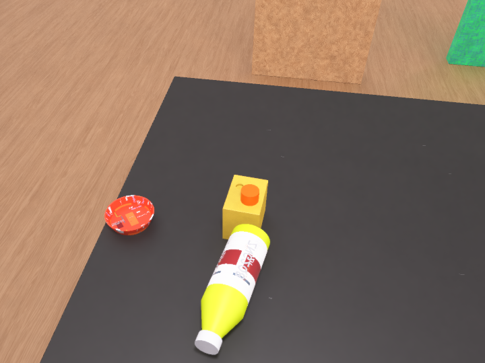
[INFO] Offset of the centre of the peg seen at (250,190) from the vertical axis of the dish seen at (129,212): 18 centimetres
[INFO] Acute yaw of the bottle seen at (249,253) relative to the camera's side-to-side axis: 72°
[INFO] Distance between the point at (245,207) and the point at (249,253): 7 centimetres
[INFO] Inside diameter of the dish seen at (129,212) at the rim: 7 centimetres
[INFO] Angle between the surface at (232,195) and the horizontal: 0°
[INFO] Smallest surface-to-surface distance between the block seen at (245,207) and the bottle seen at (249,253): 1 centimetre
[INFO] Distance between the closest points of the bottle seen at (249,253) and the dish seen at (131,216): 13 centimetres
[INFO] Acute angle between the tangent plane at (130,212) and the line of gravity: 90°
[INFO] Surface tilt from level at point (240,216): 90°
